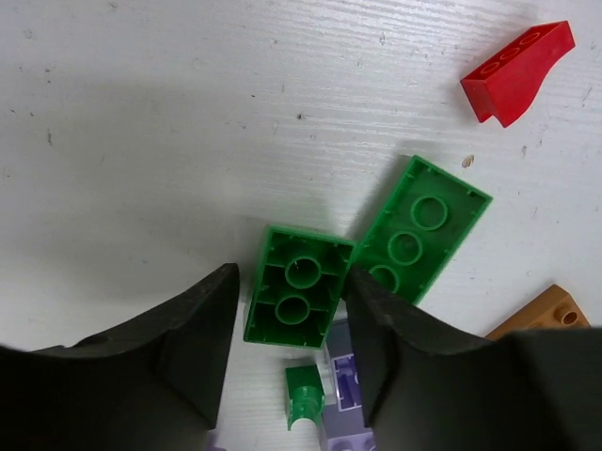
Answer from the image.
measured depth of point <80, 349>:
0.065 m.
point <443, 223> distance from point <80, 349>:
0.118 m.
point <142, 113> → point <369, 266> length:
0.101 m.
camera-to-point <118, 43> distance:
0.114 m.
point <269, 307>–point <118, 43> distance:
0.102 m.
